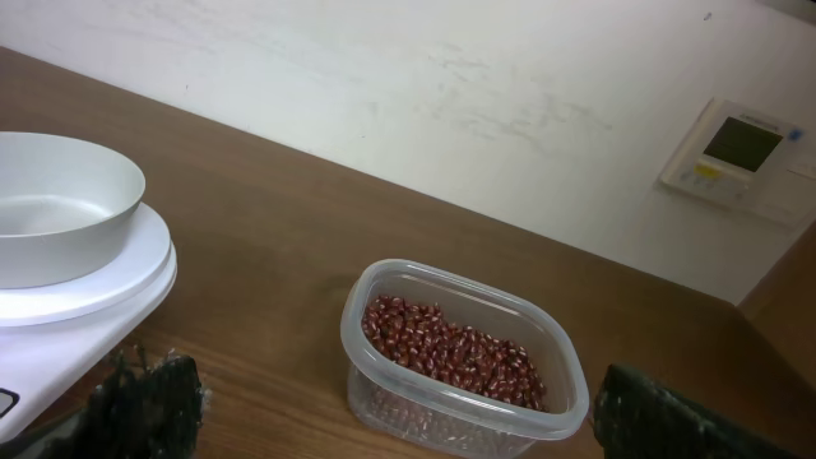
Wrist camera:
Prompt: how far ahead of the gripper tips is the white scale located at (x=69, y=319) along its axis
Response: Estimated 121mm.

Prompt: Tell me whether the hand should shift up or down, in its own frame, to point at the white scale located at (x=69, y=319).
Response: Move down.

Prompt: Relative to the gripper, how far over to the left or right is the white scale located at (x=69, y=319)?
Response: Around 195mm left.

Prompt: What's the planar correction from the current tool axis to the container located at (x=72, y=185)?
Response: Move the gripper 240mm left and 23mm down.

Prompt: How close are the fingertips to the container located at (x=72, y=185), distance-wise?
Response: Distance is 317mm.

